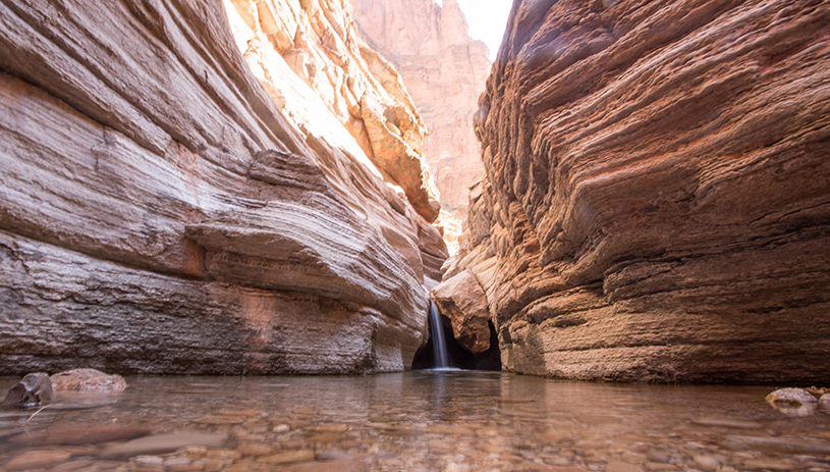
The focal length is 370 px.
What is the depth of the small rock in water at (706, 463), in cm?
140.7
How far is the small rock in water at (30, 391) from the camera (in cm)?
235.8
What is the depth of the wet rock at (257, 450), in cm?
151.5
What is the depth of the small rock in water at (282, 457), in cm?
144.0
